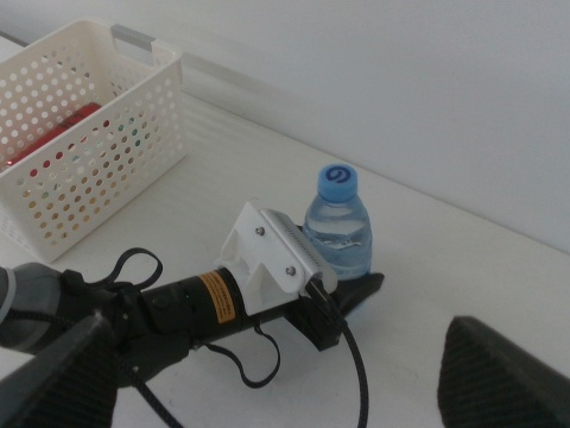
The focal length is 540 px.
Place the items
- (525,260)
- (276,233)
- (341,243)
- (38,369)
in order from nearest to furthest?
1. (38,369)
2. (276,233)
3. (341,243)
4. (525,260)

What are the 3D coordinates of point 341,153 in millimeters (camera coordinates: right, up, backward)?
(71, 76, -691)

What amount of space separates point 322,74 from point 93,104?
1.066 ft

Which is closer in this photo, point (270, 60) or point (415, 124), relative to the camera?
point (415, 124)

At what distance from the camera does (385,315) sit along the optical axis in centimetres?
53.3

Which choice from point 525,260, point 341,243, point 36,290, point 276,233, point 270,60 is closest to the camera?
point 36,290

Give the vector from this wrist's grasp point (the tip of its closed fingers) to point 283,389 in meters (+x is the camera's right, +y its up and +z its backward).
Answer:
(0.000, -0.123, -0.359)

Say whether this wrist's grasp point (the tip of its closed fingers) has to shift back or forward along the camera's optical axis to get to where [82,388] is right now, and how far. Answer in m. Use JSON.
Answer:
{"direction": "back", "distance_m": 0.021}

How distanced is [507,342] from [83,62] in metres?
0.694

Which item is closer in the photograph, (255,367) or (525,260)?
(255,367)

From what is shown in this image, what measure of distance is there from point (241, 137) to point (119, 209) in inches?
7.80

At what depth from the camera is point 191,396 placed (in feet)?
1.551

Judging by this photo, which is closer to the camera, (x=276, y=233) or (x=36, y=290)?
(x=36, y=290)

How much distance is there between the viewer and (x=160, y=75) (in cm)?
57.8

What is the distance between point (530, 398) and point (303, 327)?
372 millimetres

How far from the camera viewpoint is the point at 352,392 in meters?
0.476

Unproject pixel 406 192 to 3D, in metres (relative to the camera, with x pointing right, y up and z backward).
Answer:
(0.144, 0.026, -0.654)

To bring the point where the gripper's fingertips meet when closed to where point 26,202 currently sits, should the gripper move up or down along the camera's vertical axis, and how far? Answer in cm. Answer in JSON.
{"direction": "up", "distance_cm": 4.3}

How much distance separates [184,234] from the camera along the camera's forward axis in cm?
60.6

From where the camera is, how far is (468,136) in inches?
22.40

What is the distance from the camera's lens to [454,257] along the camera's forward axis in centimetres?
58.4

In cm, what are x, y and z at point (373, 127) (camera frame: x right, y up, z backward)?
(10.2, 10.0, -63.3)

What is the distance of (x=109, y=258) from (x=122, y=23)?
39.3 centimetres

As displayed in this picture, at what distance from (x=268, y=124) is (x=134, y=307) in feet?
1.391

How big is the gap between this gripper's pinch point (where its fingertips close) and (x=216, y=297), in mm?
298

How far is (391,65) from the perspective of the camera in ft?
1.865

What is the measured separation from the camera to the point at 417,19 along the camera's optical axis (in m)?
0.520
